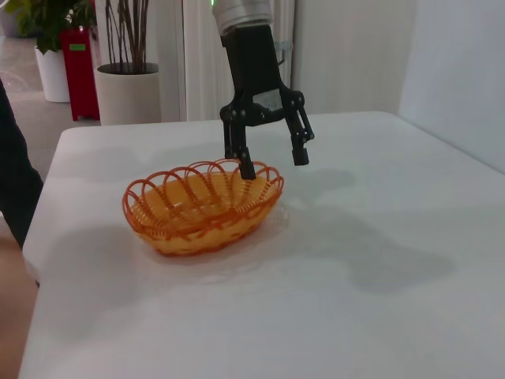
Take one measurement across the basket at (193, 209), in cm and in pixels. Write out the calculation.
True size ≈ 15.9 cm
Opposite edges: (130, 225), (282, 187)
Size in pixels = √((282 − 130)² + (225 − 187)²) = 157 px
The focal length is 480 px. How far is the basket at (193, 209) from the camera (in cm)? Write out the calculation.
Depth = focal length × true size / size in pixels = 480 × 15.9 / 157 = 48.6 cm
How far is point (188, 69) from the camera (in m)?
1.94
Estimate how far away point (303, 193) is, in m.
0.59
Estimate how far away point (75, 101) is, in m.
3.28
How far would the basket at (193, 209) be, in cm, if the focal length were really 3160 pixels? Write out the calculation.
Depth = focal length × true size / size in pixels = 3160 × 15.9 / 157 = 320.0 cm
